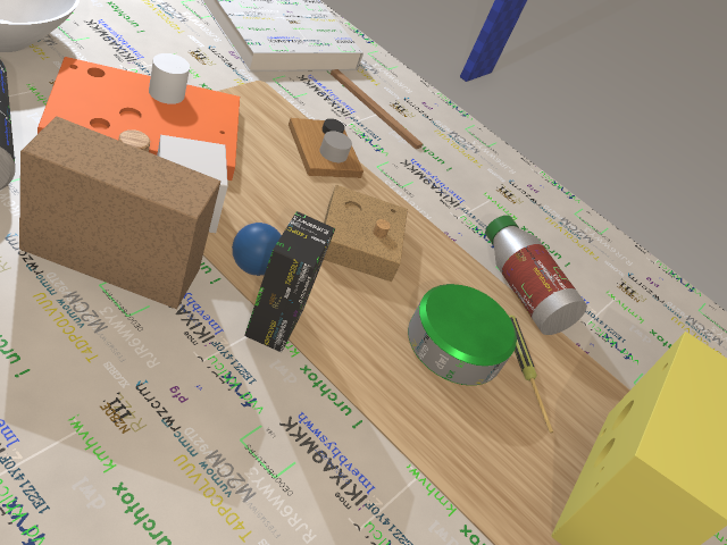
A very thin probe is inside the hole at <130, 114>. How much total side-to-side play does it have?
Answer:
0.8 inches
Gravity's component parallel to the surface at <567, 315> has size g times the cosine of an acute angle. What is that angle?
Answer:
0°
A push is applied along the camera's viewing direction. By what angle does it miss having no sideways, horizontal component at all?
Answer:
48°
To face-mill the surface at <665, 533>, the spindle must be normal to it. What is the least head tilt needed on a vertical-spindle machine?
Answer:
90°
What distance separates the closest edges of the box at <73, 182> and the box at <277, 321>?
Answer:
2.1 inches
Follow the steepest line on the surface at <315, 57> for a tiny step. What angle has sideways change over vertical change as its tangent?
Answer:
1°
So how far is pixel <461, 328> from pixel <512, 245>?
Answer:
5.1 inches
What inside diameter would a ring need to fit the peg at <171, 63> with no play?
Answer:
1.3 inches
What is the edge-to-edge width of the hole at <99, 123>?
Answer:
0.7 inches
